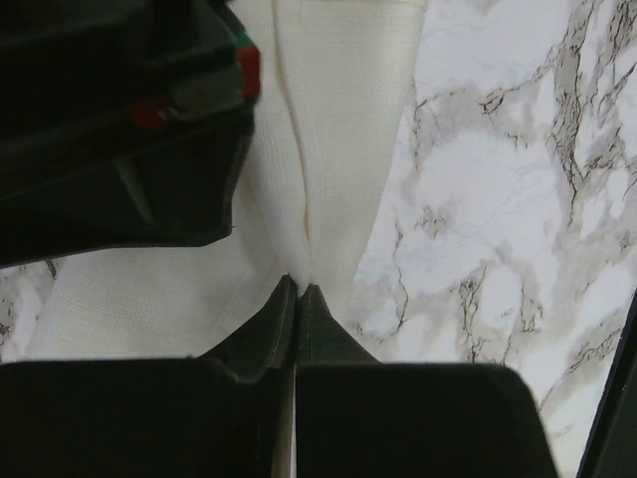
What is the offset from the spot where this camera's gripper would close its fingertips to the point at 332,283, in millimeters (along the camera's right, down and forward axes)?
(12, -1, 23)

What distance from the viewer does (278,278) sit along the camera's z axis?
0.16 metres

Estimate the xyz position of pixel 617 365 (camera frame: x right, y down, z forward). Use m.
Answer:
(0.183, 0.075, 0.238)

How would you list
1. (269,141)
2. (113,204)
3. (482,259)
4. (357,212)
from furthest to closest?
1. (482,259)
2. (357,212)
3. (269,141)
4. (113,204)

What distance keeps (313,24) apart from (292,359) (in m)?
0.13

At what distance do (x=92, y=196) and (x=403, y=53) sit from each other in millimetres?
132

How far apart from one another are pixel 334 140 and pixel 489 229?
0.304ft

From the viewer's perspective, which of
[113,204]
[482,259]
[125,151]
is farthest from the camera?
[482,259]

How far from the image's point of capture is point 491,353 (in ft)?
0.69

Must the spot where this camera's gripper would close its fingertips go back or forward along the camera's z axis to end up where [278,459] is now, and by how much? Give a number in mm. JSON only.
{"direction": "back", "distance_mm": 78}

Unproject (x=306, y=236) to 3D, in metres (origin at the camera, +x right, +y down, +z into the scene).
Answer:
(-0.006, -0.003, 0.156)

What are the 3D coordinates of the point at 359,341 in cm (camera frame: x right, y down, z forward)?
(1.9, 4.7, 19.0)

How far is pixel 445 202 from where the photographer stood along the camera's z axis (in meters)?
0.18

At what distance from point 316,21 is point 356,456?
156mm

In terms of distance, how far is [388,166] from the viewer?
0.17 meters

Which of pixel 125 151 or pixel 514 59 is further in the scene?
pixel 514 59

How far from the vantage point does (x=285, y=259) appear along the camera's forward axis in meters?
0.16

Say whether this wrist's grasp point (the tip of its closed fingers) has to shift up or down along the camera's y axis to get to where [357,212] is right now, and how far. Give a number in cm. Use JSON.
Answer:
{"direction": "up", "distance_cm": 3.2}

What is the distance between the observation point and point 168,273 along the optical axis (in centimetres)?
15.4

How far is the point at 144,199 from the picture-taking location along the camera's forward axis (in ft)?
0.31

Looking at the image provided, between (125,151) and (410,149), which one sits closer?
(125,151)

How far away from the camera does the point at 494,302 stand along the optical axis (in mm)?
204

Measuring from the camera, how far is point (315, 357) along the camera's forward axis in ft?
0.26

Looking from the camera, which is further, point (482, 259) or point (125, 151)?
point (482, 259)

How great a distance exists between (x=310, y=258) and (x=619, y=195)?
17.6 centimetres

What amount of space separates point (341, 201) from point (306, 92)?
4.5 centimetres

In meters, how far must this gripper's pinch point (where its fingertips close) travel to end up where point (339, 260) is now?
0.03
